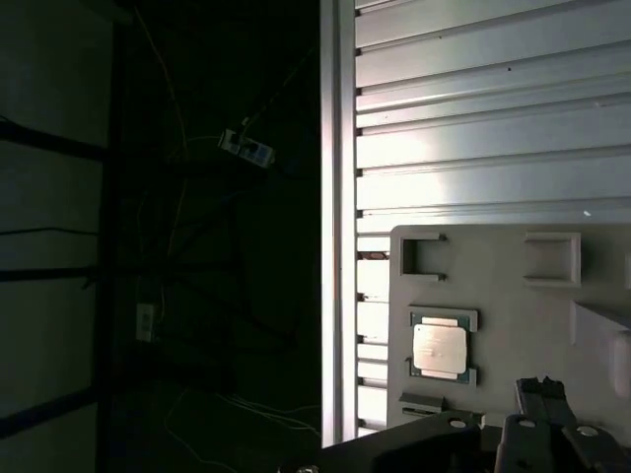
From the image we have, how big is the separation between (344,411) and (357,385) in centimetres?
2.5

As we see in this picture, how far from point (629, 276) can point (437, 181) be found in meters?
0.147

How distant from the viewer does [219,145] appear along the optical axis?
1337 mm

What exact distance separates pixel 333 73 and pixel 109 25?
156.7 centimetres

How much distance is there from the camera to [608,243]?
27.2 cm

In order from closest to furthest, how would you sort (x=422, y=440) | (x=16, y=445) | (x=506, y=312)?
1. (x=422, y=440)
2. (x=506, y=312)
3. (x=16, y=445)

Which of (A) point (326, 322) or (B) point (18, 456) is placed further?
(B) point (18, 456)

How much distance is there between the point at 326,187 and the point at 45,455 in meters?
1.519

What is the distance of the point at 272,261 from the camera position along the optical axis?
124.0 cm

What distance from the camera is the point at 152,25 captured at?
146.9 cm

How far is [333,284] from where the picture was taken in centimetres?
34.6

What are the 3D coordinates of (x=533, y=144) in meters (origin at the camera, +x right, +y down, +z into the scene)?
(0.169, -0.077, 0.297)

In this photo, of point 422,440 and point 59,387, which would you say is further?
point 59,387

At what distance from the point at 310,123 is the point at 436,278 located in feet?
3.277

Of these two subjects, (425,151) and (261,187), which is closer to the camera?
(425,151)

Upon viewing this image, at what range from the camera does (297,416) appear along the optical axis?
118.5cm

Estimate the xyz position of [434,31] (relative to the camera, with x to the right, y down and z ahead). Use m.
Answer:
(0.102, -0.180, 0.327)

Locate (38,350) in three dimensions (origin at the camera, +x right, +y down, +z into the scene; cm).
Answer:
(-90.7, 35.1, 127.6)

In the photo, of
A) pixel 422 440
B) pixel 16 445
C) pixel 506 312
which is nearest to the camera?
pixel 422 440

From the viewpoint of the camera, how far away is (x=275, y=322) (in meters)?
1.227

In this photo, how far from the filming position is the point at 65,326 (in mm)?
1355

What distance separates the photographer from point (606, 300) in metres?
0.271

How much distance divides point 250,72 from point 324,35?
1.030 m
